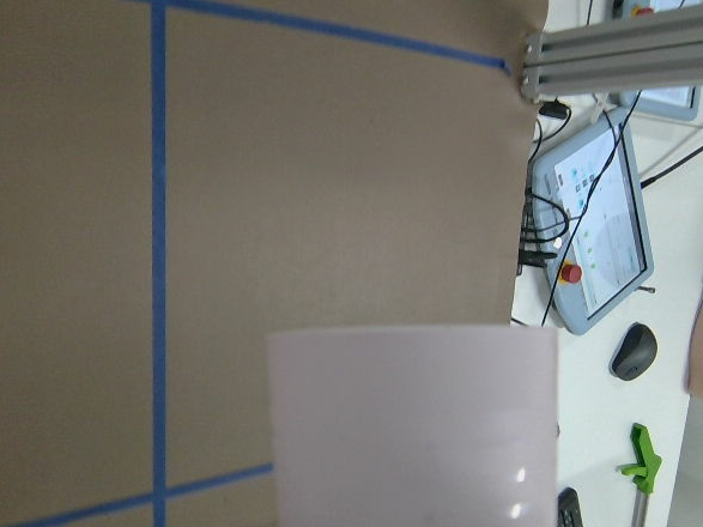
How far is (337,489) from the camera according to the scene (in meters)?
0.126

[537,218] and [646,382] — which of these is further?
[646,382]

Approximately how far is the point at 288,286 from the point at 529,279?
40.6cm

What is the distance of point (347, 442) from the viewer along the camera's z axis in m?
0.123

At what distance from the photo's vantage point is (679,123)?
3.088 ft

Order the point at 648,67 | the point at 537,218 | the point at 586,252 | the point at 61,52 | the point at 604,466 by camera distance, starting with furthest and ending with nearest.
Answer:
the point at 604,466
the point at 586,252
the point at 537,218
the point at 648,67
the point at 61,52

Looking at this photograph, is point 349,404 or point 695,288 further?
point 695,288

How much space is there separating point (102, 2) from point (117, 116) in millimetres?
75

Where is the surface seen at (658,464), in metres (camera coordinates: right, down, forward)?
(0.605, 0.396, 1.079)

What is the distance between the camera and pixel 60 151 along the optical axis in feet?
1.242

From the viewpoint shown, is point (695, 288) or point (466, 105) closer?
point (466, 105)

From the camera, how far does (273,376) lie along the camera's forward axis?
0.140m

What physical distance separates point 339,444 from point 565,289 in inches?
29.72

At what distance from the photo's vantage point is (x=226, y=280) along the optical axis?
0.458 meters

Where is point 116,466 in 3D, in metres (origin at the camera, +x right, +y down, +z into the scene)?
(-0.183, 0.159, 0.437)

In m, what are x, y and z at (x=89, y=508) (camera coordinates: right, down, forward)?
(-0.202, 0.189, 0.432)

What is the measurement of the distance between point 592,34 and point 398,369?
509 mm

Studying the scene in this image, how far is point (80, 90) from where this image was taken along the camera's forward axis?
0.378m

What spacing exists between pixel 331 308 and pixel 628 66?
0.343 metres

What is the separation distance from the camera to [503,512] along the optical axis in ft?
0.417

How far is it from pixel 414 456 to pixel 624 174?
2.799 feet

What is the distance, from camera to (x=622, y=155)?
83.6 centimetres

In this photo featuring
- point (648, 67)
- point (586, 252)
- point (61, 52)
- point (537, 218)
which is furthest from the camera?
point (586, 252)
